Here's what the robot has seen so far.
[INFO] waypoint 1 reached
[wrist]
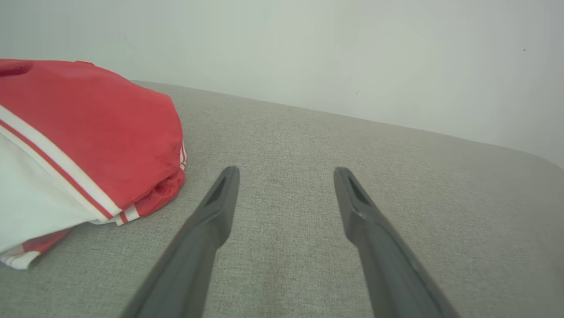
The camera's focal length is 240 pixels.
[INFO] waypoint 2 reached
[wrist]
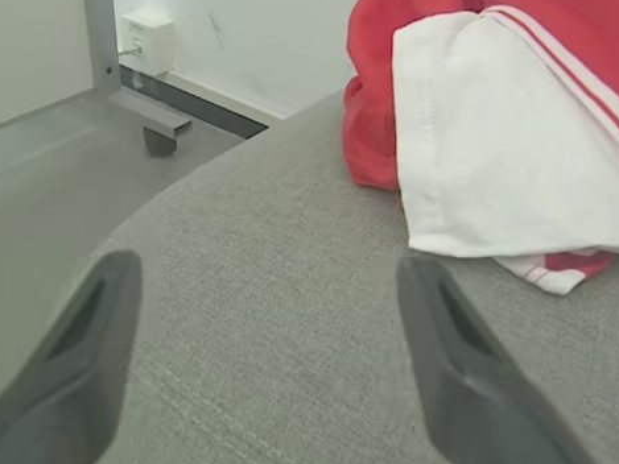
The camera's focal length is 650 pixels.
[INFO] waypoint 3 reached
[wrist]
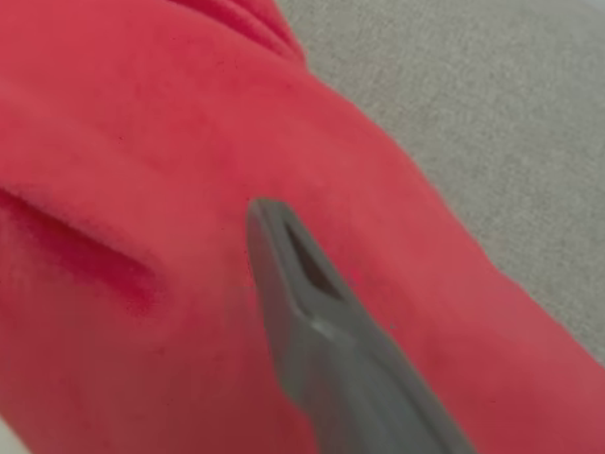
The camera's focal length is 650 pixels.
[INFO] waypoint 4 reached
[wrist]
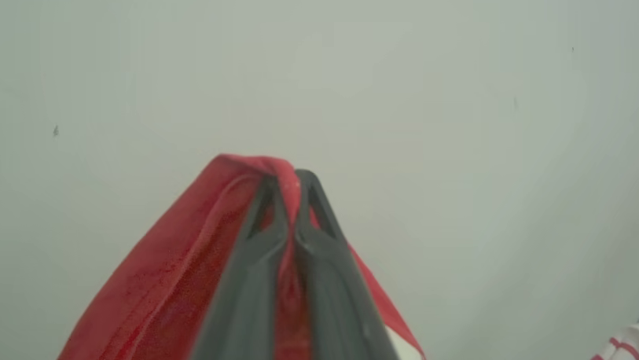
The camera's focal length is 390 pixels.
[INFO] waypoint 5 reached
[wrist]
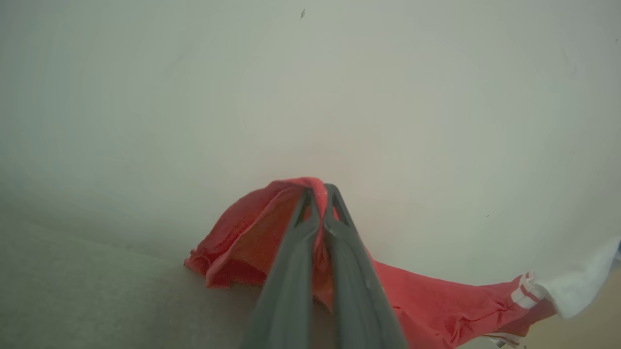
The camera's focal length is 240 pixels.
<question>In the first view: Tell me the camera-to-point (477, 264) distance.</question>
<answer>roughly 22.2 cm</answer>
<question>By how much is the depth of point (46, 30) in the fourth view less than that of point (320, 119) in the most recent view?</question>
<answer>8.1 cm</answer>
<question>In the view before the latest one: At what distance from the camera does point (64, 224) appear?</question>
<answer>roughly 29.8 cm</answer>
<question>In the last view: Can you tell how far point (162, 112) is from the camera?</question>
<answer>roughly 26.8 cm</answer>
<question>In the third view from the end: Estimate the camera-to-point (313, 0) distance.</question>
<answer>roughly 26.7 cm</answer>
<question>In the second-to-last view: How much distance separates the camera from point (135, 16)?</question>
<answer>roughly 26.3 cm</answer>
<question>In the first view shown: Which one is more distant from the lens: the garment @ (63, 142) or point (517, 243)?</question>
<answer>point (517, 243)</answer>
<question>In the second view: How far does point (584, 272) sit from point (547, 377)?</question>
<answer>roughly 5.4 cm</answer>
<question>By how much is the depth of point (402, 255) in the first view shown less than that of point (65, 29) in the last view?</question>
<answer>14.4 cm</answer>
